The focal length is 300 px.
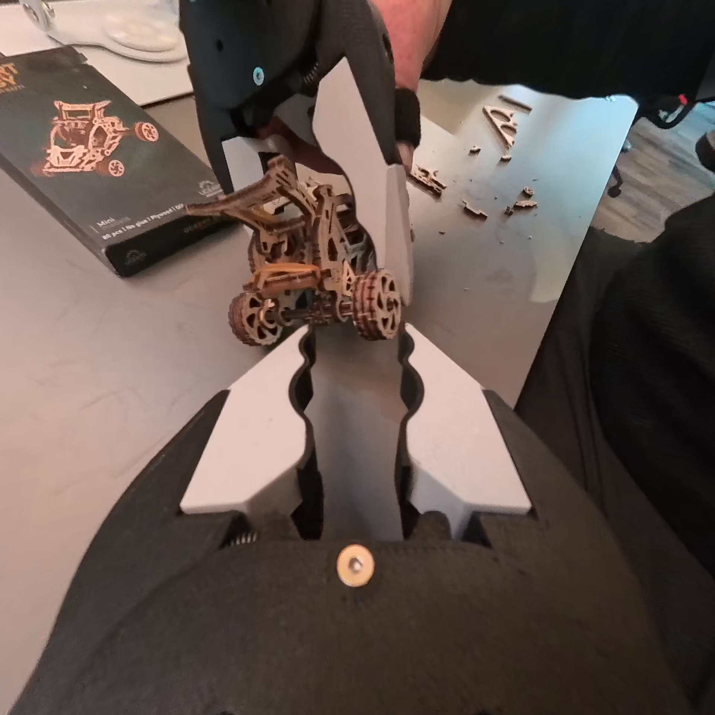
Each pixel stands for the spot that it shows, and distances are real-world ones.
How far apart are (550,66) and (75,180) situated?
30.8cm

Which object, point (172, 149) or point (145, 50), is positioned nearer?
point (172, 149)

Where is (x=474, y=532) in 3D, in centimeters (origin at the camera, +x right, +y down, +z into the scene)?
(2.4, 3.5, 6.0)

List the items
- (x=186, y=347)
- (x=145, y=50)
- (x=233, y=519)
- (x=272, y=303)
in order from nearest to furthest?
(x=233, y=519), (x=272, y=303), (x=186, y=347), (x=145, y=50)

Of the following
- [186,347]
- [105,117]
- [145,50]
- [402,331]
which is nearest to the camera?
[402,331]

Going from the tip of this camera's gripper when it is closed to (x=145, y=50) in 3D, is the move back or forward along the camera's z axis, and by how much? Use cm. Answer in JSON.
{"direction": "forward", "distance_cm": 13.1}

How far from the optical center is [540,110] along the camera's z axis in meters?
0.474

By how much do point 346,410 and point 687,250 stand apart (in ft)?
0.813

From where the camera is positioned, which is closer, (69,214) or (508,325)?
(69,214)

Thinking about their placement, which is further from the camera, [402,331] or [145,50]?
[145,50]

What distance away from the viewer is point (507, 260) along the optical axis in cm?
28.4

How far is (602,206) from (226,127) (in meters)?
2.495

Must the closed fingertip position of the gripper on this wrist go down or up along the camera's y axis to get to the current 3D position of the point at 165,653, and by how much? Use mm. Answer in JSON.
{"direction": "down", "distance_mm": 55}

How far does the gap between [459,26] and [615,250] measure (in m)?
0.294

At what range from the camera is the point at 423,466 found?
69 millimetres

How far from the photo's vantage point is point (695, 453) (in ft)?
0.593

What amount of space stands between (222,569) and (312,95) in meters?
0.168

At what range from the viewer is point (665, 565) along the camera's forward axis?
0.183m

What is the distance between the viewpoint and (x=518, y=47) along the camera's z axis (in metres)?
0.187

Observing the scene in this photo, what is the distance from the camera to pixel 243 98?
0.135m

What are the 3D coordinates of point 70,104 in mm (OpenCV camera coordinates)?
(-194, -171, 203)

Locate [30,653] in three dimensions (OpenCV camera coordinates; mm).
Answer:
(-121, 109, 111)

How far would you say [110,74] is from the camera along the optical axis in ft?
0.860

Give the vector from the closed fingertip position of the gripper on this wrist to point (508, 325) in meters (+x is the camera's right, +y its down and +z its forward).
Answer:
(0.124, -0.011, 0.095)

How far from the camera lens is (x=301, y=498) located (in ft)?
0.245

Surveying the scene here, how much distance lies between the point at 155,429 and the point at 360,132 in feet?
0.552

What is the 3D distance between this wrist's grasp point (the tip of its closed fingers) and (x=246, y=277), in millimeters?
102
